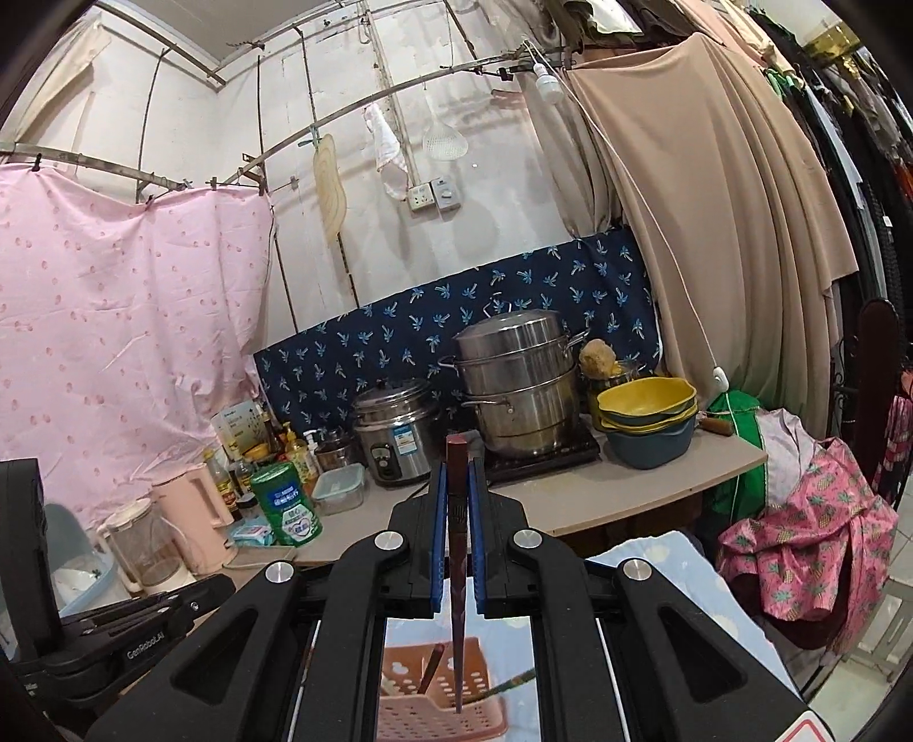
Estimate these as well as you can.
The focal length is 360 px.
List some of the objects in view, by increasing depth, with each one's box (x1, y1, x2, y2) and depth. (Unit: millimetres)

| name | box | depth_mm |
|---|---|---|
| pink electric kettle | [151, 464, 237, 576] | 586 |
| green canister | [251, 462, 322, 546] | 700 |
| yellow plastic basin | [597, 377, 696, 428] | 762 |
| clear plastic container | [312, 463, 365, 515] | 853 |
| silver rice cooker | [353, 379, 443, 487] | 900 |

